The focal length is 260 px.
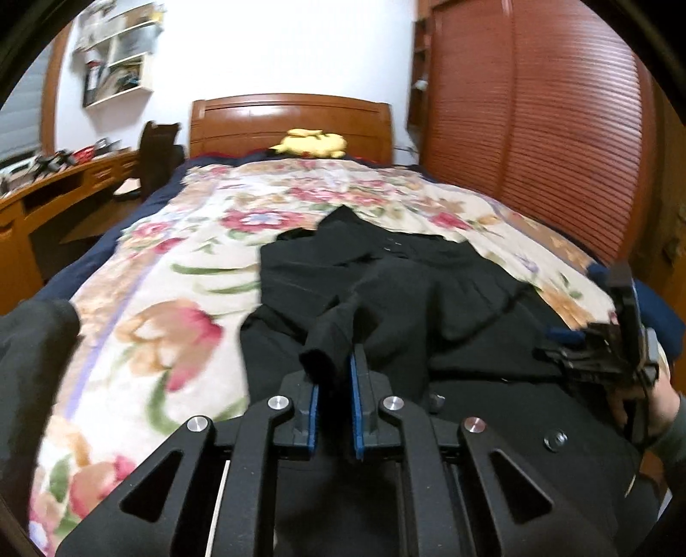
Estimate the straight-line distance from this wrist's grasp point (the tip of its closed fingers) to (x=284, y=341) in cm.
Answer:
13.2

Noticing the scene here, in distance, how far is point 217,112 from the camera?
130.7 centimetres

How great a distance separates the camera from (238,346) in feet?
0.84

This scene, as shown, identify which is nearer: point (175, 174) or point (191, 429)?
point (191, 429)

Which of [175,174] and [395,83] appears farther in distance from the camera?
[395,83]

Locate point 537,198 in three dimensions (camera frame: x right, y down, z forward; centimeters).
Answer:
(79.2, -35.9, 78.4)

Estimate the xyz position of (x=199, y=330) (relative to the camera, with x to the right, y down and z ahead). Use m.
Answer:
(-0.157, 0.048, 0.274)

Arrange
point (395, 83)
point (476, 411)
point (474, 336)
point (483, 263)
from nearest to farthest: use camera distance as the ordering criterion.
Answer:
point (476, 411) → point (474, 336) → point (483, 263) → point (395, 83)

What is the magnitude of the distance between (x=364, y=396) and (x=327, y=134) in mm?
1687

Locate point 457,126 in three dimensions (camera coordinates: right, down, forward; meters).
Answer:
(0.657, -0.891, 1.149)

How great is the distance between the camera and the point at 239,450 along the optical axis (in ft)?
0.18

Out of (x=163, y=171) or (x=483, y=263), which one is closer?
(x=483, y=263)

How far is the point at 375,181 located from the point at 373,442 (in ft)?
3.96

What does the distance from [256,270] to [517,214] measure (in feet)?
2.71

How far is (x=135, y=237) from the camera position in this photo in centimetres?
50.4

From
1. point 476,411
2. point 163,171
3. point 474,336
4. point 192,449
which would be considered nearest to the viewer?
point 192,449

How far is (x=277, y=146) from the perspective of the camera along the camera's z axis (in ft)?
4.37

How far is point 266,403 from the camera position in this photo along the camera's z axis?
74 mm

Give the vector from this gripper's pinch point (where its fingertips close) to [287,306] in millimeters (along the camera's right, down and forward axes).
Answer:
(-52, -17, 147)

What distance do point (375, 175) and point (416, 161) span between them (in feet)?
1.77

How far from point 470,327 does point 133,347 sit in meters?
0.38

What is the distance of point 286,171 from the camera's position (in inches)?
47.81

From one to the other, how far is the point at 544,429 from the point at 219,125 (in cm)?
190.6

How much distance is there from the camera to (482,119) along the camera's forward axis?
96.4 centimetres

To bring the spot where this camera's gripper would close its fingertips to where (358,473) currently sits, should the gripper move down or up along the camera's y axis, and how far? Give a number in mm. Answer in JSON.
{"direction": "down", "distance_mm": 79}

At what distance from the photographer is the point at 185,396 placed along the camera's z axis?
0.655 ft

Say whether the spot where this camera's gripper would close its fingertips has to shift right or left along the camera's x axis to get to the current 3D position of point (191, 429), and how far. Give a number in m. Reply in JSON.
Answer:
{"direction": "left", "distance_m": 0.040}
